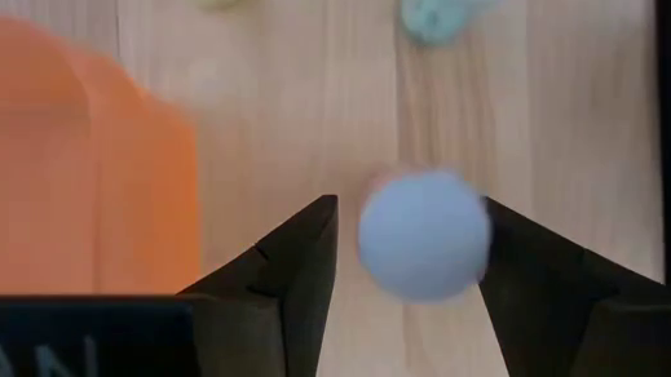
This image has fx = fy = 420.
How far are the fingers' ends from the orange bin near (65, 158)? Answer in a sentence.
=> The gap between the jaw tips and the orange bin near (65, 158) is about 119 millimetres.
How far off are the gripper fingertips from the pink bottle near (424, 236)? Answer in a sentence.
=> The pink bottle near (424, 236) is located 23 millimetres from the end effector's fingertips.
